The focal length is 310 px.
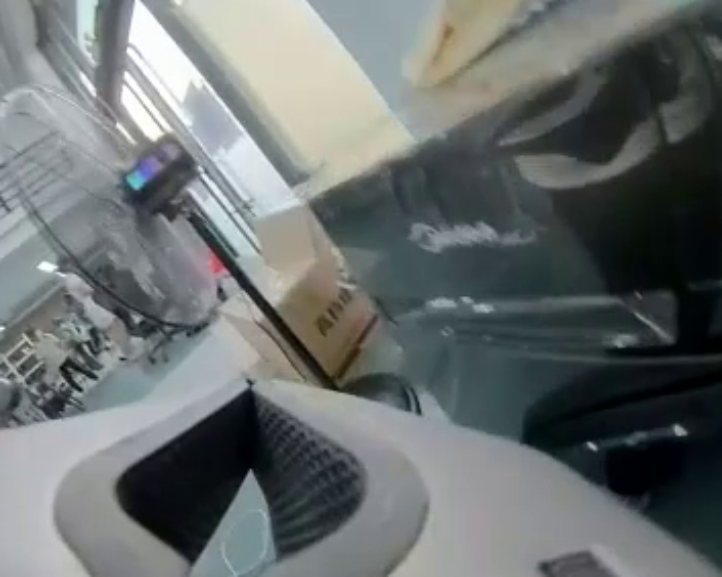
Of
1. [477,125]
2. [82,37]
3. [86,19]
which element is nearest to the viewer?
[477,125]

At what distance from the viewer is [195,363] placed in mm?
2304

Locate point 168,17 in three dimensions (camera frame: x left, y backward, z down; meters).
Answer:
(1.008, -1.099, -1.560)

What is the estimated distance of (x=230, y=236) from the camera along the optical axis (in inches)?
103.95

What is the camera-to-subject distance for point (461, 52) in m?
0.221

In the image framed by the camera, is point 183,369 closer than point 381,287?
No

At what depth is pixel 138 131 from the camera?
2.152 meters

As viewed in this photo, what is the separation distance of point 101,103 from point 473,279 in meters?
3.665

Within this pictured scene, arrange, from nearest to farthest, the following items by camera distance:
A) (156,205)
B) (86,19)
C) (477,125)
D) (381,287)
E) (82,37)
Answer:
(477,125) → (381,287) → (156,205) → (86,19) → (82,37)

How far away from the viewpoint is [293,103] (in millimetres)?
1350

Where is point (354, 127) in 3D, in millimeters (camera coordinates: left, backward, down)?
(-4, -1306, -720)

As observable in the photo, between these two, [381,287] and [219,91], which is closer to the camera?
[381,287]

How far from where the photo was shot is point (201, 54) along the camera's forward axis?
4.140 ft

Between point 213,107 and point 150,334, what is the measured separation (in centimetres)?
256.9

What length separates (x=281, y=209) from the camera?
1.276 m

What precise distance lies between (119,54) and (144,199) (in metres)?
2.263

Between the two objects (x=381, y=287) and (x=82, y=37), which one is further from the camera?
(x=82, y=37)

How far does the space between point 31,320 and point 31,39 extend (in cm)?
398.5

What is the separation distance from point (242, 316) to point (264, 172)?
1.099 metres

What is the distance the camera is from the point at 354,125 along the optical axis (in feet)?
4.254

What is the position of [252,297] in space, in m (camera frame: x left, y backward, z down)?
(0.289, -0.812, 0.032)

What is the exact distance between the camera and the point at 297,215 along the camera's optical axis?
1.210 meters

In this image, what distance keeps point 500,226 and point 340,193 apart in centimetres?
9.5
